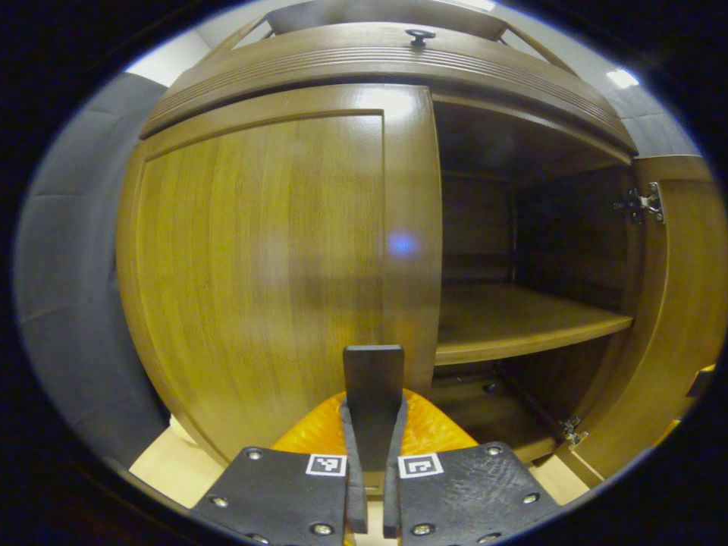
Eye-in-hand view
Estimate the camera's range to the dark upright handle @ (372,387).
It's roughly 113 millimetres from the lens.
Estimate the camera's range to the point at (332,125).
It's roughly 134 millimetres from the lens.
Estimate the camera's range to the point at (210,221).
It's roughly 143 millimetres from the lens.
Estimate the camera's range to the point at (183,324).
It's roughly 151 millimetres from the lens.
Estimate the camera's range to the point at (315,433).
It's roughly 83 millimetres from the lens.
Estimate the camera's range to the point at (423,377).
It's roughly 148 millimetres from the lens.
